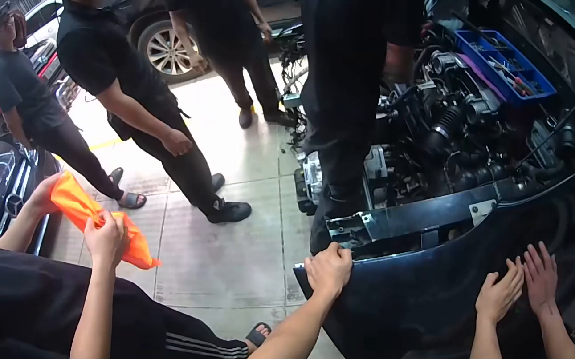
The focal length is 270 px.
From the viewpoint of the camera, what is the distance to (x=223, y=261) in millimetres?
1481

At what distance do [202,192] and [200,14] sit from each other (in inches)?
39.06

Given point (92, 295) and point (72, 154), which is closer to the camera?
point (92, 295)

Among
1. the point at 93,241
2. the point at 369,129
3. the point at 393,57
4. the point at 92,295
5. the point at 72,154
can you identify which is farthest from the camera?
the point at 72,154

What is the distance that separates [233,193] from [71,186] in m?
1.23

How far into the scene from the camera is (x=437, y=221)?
23.87 inches

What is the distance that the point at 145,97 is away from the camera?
2.780ft

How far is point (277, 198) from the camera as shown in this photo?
169.8cm

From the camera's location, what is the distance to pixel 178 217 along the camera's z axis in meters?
1.71

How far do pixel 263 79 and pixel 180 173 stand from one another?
83.3 cm

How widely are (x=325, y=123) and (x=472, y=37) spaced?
939 mm

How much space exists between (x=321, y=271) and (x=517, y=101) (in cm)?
94.5

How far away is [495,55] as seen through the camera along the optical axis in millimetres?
836

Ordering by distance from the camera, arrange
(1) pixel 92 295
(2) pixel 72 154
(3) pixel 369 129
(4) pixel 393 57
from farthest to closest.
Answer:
(2) pixel 72 154
(3) pixel 369 129
(4) pixel 393 57
(1) pixel 92 295

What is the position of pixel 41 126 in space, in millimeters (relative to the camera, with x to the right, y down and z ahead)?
(-1340, -257, 1017)

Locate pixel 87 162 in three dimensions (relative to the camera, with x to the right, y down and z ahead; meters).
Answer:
(-1.233, -0.081, 1.359)

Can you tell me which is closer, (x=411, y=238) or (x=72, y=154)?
(x=411, y=238)

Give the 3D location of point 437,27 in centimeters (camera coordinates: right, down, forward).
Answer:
(78.8, -74.3, 107.9)

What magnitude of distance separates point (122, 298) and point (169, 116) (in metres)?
0.72

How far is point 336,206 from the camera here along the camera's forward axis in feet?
3.25

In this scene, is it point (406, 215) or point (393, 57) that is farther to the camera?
point (406, 215)

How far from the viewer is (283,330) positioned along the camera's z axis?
363mm

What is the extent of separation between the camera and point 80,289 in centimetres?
43.8
